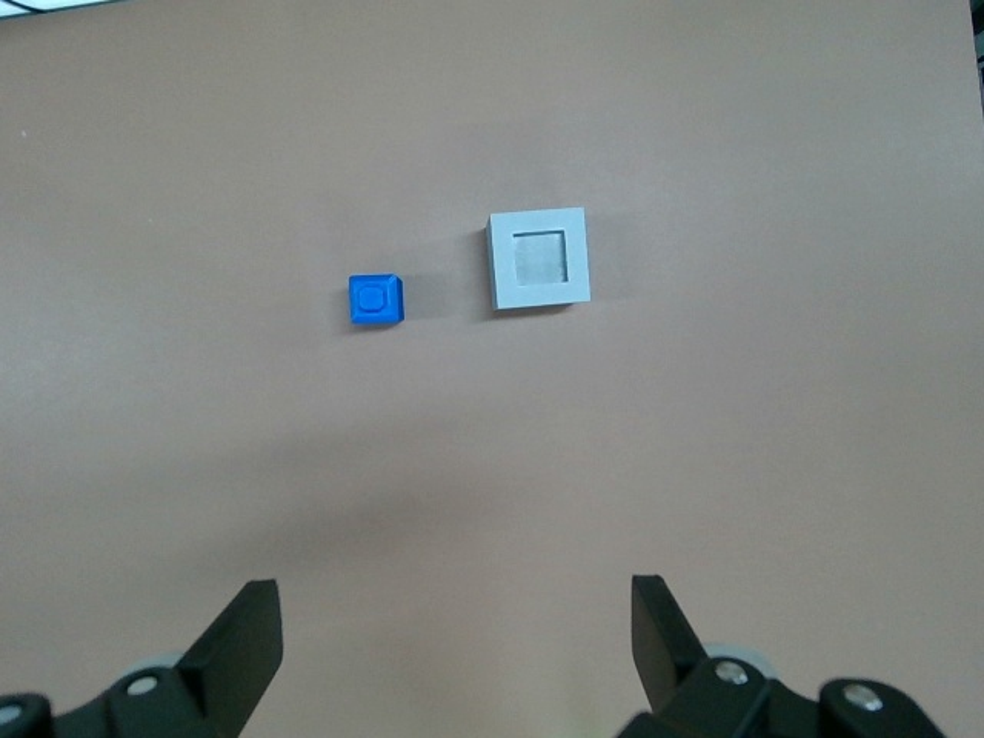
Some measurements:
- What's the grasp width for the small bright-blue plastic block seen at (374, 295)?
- 5cm
